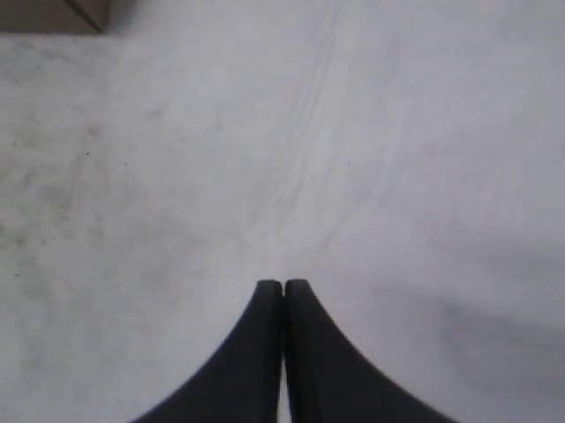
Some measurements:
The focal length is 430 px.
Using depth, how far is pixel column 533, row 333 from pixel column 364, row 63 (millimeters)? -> 160 millimeters
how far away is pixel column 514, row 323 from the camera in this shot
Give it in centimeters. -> 20.1 centimeters
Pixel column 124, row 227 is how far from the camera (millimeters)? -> 237 millimeters
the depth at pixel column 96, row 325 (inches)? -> 8.9 inches
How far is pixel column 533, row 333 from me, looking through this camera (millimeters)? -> 199 millimeters
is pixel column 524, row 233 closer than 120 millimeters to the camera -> No
